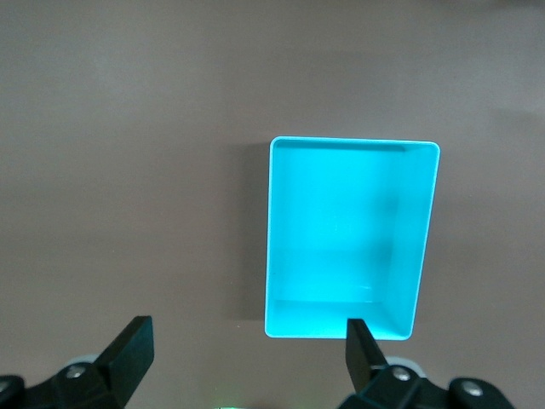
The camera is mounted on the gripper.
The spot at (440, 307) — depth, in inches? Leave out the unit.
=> 24.8
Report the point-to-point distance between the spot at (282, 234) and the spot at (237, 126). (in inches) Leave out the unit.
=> 8.0
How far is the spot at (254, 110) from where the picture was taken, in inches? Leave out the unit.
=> 21.5
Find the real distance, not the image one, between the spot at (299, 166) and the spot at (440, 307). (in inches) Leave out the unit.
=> 15.2
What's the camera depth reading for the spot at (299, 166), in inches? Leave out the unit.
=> 22.4
